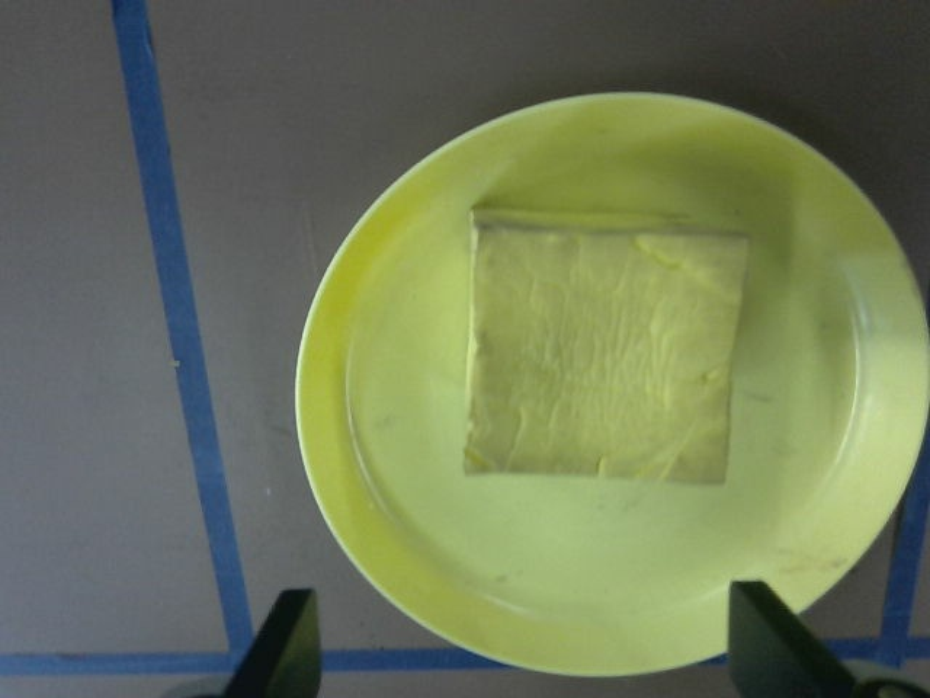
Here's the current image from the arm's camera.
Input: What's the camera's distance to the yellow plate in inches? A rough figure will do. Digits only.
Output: 9
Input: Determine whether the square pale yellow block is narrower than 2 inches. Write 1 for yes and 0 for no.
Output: 0
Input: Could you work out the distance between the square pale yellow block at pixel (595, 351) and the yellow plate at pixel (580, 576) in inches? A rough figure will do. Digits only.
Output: 3
